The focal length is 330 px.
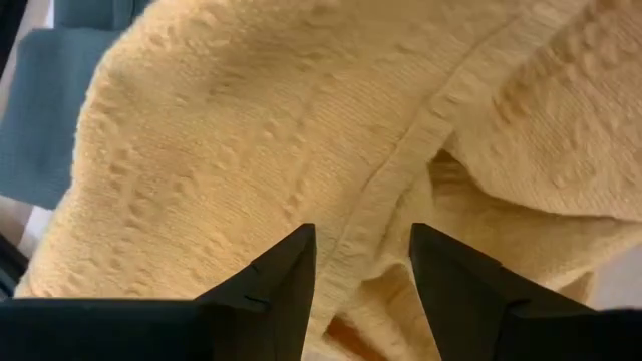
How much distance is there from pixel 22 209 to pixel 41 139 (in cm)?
10.1

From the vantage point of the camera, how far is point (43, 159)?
0.213 m

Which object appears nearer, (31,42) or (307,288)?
(307,288)

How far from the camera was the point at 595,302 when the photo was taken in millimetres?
142

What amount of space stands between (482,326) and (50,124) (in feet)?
0.881

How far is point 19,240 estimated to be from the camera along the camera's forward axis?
26.9 centimetres

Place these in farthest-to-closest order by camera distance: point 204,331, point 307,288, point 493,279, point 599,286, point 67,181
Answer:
point 67,181 > point 599,286 > point 307,288 > point 493,279 > point 204,331

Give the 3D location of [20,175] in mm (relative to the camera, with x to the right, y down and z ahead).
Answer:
(-203, -5, 215)

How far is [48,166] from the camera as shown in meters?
0.213

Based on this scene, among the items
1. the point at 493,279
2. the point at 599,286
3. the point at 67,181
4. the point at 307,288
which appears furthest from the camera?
the point at 67,181

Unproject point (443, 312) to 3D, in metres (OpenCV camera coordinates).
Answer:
(0.030, 0.032, 0.079)

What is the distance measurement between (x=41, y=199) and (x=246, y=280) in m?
0.234

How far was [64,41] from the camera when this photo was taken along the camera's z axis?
8.46 inches

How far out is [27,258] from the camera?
0.264 m

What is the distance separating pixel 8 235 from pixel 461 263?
0.362 metres

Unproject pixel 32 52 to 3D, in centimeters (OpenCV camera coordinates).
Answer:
(-19.7, -8.9, 21.7)

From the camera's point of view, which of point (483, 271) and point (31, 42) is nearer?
point (483, 271)

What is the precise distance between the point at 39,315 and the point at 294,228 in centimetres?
9.0

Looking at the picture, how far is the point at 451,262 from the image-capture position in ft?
0.247

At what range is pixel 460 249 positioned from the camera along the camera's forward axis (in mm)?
82

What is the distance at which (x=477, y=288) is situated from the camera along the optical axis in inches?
2.54

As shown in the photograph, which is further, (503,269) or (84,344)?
(503,269)

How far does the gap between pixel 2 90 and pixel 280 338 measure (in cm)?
35.8
